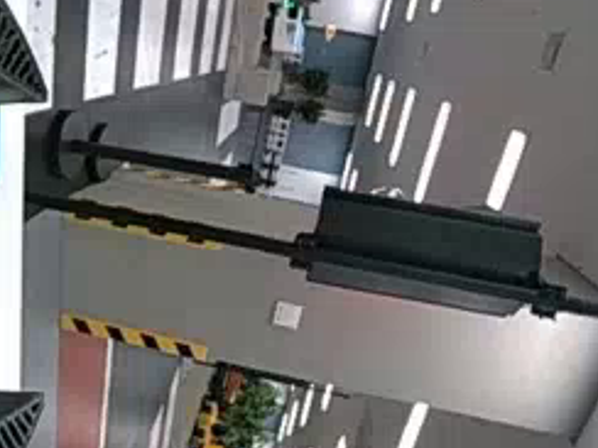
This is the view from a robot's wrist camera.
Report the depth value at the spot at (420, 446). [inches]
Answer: 186.8 in
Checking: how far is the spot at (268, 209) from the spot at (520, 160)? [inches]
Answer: 88.4 in
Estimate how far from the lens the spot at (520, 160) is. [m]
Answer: 4.233 m
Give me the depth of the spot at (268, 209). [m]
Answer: 2.991 m
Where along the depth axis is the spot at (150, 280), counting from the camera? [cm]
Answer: 257.3 cm
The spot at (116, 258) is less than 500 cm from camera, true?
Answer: yes
